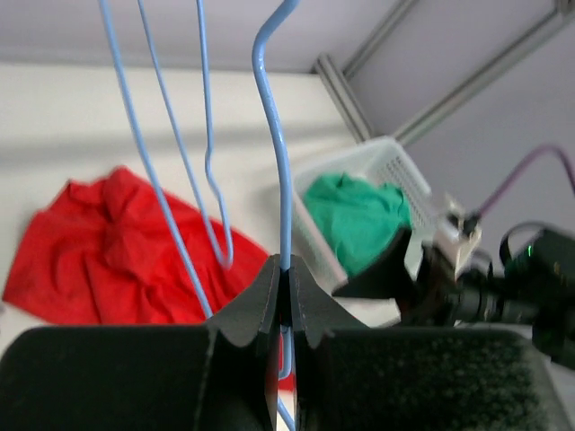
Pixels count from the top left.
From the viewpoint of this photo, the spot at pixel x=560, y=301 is 32 cm away.
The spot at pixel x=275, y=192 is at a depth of 70 cm.
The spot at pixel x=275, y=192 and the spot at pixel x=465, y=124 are 46 cm apart.
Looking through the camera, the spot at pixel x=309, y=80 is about 90 cm away.
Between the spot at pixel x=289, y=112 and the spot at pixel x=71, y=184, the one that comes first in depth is the spot at pixel x=71, y=184.
